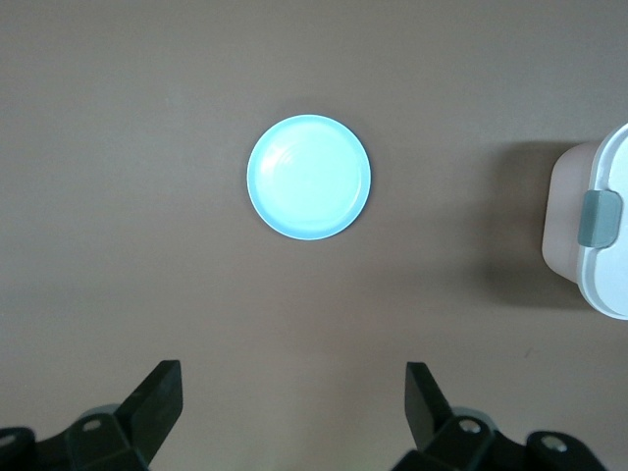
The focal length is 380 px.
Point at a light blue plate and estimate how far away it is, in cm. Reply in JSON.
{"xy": [308, 174], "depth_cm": 58.0}
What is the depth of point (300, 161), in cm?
57.8
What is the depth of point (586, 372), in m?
0.615
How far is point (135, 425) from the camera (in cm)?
11.5
